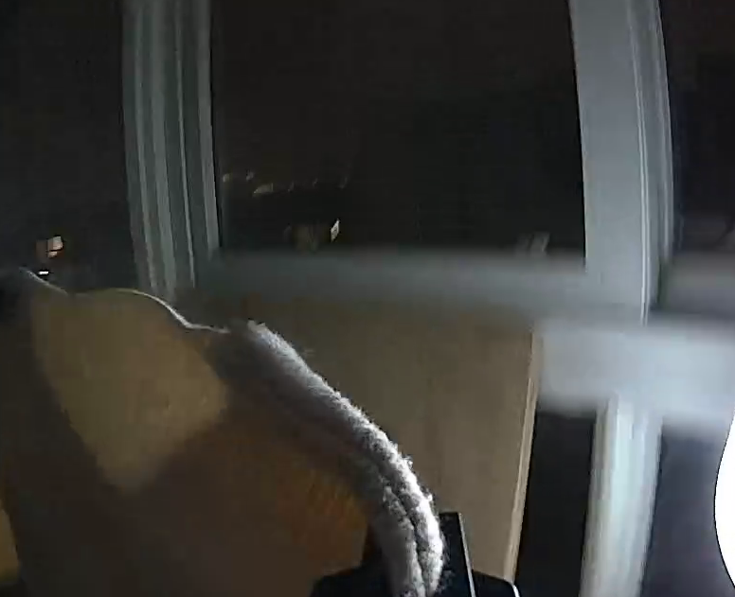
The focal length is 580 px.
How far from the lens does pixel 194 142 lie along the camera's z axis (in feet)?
2.76

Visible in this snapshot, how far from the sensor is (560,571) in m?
0.58

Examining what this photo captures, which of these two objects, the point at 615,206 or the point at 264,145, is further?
the point at 264,145

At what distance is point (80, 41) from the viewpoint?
0.86 m

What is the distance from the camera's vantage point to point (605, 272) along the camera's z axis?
19.52 inches

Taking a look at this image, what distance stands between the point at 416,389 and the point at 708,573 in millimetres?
364

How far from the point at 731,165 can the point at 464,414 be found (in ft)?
1.17

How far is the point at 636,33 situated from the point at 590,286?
245 mm

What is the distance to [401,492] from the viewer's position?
0.11 m

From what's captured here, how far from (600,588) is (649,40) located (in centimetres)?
55.5

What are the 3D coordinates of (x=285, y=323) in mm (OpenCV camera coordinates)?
(-99, 29, 699)

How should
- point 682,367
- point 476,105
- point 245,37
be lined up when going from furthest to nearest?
point 245,37 → point 476,105 → point 682,367

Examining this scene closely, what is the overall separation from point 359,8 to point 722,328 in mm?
540

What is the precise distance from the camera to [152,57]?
79.4cm

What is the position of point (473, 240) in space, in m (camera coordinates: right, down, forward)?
(0.108, -0.061, 0.598)

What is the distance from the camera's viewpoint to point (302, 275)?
71.1cm

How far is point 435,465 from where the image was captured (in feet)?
1.84

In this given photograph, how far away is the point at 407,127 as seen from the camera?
2.083 feet

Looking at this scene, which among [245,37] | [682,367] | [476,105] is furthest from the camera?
[245,37]

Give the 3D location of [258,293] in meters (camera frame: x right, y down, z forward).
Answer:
(-0.146, -0.008, 0.771)

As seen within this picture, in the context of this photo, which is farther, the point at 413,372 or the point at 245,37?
the point at 245,37

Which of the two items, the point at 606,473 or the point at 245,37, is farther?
the point at 245,37

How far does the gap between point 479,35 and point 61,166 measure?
0.71 metres
